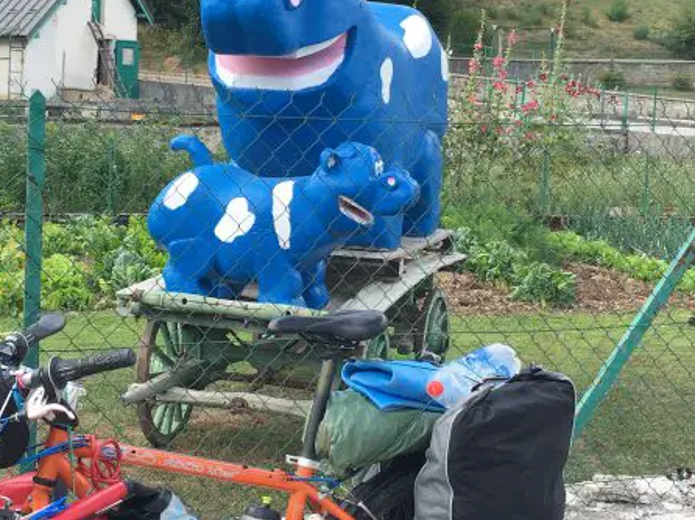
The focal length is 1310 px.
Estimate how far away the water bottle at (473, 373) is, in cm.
343.0
